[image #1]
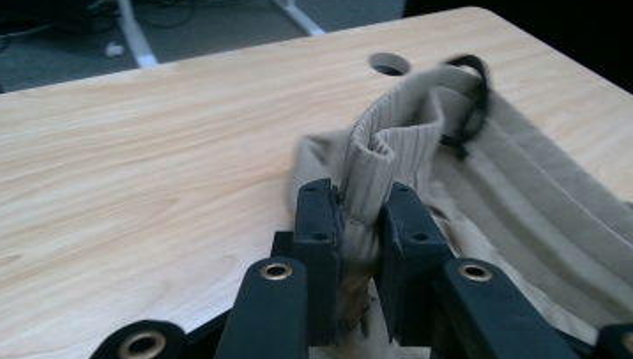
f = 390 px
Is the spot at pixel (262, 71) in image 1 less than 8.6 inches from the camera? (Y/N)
N
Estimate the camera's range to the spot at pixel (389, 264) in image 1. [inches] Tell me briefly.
Close to 3.4 inches.
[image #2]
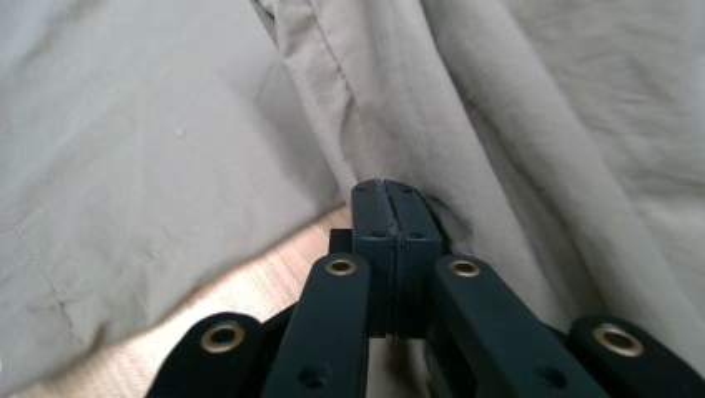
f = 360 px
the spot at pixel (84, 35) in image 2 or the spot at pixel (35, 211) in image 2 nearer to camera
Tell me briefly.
Looks like the spot at pixel (35, 211) in image 2.
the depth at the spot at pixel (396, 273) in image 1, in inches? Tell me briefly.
3.2 inches, roughly.
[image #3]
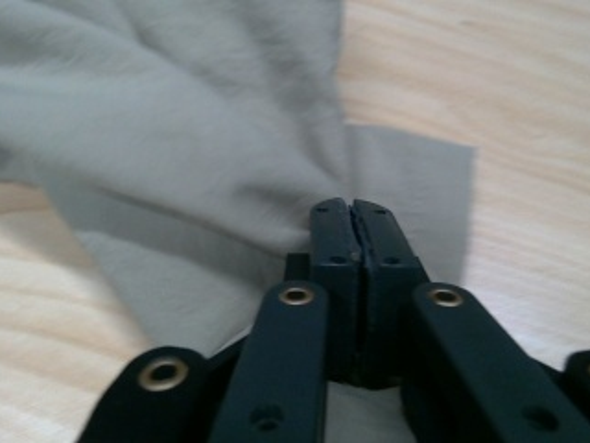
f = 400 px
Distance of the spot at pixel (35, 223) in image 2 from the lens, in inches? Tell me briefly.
Depth: 5.8 inches.
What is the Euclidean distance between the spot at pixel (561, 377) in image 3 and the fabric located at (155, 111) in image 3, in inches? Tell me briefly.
About 5.2 inches, straight-line.
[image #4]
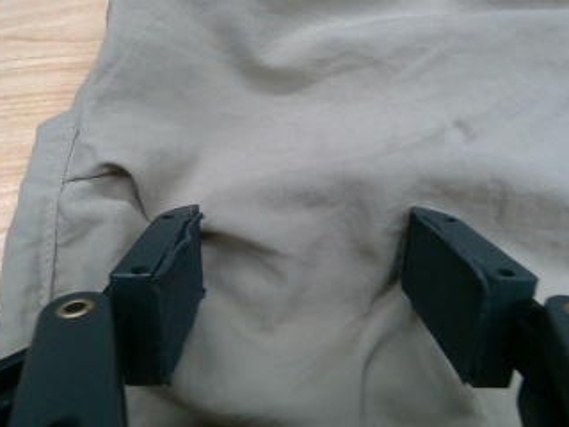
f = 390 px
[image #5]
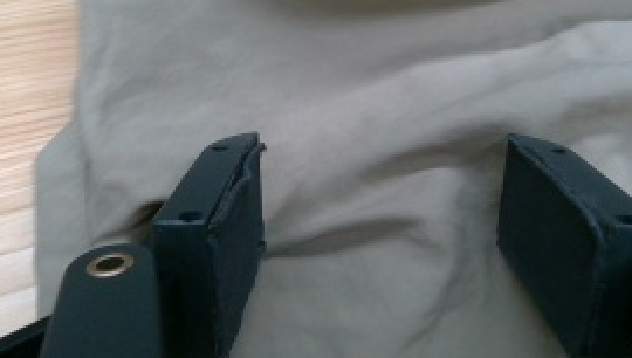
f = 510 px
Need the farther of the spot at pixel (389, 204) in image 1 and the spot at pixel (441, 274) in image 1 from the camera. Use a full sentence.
The farther one is the spot at pixel (389, 204) in image 1.
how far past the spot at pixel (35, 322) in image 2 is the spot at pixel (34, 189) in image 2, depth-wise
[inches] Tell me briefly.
Roughly 1.0 inches farther from the camera.
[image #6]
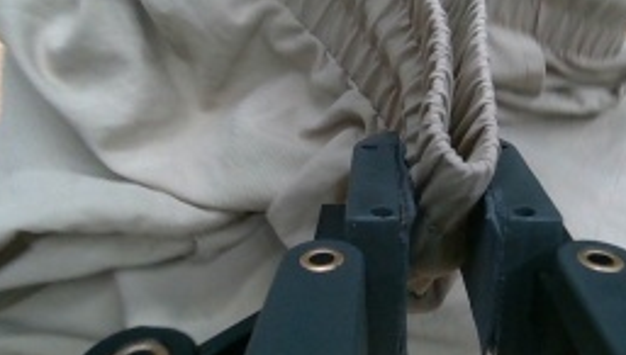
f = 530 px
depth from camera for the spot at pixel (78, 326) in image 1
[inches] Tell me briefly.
It's about 8.3 inches away.
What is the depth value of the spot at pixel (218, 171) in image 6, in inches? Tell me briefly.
6.5 inches or so.
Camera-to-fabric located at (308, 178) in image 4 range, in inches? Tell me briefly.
Roughly 4.1 inches.
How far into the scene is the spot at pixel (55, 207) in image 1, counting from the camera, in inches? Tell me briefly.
Looks like 10.2 inches.
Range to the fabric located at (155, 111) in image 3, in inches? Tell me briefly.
About 5.4 inches.
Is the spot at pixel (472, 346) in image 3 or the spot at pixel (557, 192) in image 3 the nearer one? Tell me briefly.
The spot at pixel (472, 346) in image 3 sits closer.
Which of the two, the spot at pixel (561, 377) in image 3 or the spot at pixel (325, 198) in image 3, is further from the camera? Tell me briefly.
Looks like the spot at pixel (325, 198) in image 3.
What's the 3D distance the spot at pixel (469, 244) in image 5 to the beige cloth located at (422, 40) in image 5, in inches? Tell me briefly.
~2.1 inches
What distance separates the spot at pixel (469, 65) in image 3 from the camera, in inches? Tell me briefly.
About 7.1 inches from the camera.
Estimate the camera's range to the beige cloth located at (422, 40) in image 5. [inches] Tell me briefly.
That's 4.8 inches.
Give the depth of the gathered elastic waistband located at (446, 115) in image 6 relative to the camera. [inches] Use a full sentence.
The gathered elastic waistband located at (446, 115) in image 6 sits about 3.7 inches away.
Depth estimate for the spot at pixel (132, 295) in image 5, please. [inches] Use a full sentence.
The camera is 2.5 inches from the spot at pixel (132, 295) in image 5.
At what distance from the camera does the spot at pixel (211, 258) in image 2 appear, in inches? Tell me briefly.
5.2 inches, roughly.
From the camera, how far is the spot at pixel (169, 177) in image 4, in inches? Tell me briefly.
It's roughly 4.3 inches from the lens.
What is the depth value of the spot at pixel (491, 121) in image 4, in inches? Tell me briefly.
5.0 inches.
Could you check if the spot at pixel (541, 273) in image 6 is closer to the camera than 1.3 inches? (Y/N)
N
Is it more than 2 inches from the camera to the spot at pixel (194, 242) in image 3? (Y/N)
Y
